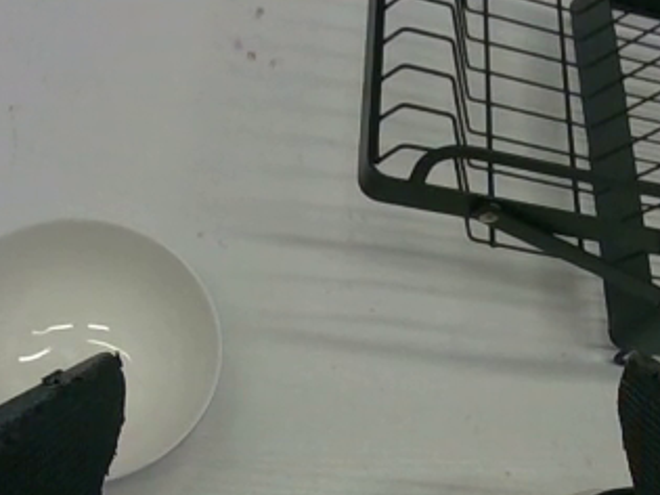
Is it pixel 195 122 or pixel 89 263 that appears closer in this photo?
pixel 89 263

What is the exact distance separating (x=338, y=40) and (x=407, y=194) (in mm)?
229

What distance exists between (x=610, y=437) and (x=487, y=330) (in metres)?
0.094

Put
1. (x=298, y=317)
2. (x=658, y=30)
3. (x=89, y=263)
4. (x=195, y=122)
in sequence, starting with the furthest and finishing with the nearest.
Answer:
(x=658, y=30)
(x=195, y=122)
(x=298, y=317)
(x=89, y=263)

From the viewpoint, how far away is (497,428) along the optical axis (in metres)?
0.438

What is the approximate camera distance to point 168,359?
407mm

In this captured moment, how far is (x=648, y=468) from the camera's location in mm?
122

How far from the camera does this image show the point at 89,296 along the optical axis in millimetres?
407

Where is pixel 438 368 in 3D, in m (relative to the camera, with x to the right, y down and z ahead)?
(0.061, 0.067, 0.448)

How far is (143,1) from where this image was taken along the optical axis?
0.522 metres

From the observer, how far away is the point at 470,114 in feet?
1.766

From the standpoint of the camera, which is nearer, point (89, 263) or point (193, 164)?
point (89, 263)

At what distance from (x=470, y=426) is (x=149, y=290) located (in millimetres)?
183

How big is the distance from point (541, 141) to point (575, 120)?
3.4 cm

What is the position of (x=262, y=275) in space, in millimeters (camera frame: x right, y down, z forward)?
(-36, 16, 451)

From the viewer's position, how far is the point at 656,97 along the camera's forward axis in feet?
1.911

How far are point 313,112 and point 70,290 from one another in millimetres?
188

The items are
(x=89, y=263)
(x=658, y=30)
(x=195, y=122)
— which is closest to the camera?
(x=89, y=263)

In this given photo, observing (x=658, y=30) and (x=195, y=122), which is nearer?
(x=195, y=122)

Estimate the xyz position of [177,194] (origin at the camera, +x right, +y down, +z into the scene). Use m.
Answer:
(-0.083, -0.029, 0.463)

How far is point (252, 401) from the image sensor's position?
1.363 ft

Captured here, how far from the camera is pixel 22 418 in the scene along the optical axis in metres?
0.111

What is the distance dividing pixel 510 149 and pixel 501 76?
57mm
